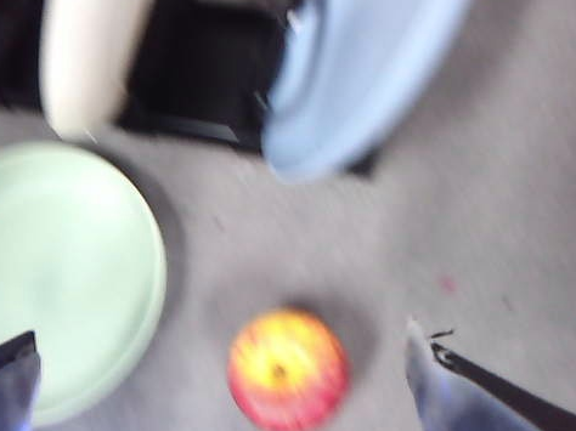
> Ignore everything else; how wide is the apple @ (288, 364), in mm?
approx. 67 mm
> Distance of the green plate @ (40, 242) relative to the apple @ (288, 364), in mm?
approx. 221 mm
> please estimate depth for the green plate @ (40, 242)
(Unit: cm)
approx. 41.8 cm
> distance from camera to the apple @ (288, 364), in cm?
approx. 30.3 cm
